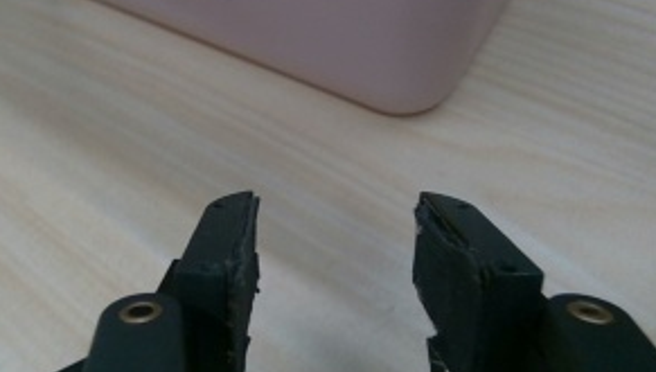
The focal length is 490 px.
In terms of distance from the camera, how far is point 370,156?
174mm

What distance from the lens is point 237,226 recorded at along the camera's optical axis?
3.34 inches

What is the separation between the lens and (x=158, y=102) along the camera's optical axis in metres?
0.19

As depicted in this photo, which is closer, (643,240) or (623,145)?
(643,240)

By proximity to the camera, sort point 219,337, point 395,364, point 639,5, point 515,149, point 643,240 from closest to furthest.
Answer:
point 219,337 → point 395,364 → point 643,240 → point 515,149 → point 639,5

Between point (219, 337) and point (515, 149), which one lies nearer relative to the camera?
point (219, 337)

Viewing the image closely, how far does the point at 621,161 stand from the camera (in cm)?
17.4

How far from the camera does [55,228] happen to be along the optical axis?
154mm

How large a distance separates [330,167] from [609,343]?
0.12 metres

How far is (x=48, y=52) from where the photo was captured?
0.20m

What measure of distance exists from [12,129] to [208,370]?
0.510 ft

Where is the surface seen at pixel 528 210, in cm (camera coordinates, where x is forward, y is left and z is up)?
(16.2, -6.4, -0.8)

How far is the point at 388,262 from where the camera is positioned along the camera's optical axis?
150 millimetres

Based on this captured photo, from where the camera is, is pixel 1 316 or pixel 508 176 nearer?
pixel 1 316

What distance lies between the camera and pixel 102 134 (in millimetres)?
178

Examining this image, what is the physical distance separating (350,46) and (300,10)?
0.02 meters

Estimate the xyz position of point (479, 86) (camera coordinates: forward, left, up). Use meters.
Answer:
(0.195, -0.058, 0.038)

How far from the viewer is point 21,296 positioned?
14.1 centimetres

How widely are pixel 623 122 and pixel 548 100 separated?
0.03 metres

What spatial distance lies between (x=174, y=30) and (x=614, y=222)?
0.602 ft

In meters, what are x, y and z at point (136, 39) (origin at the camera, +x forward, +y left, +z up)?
(0.209, 0.083, 0.064)

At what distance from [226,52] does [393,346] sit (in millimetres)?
135

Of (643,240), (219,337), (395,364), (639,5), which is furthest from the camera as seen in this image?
(639,5)
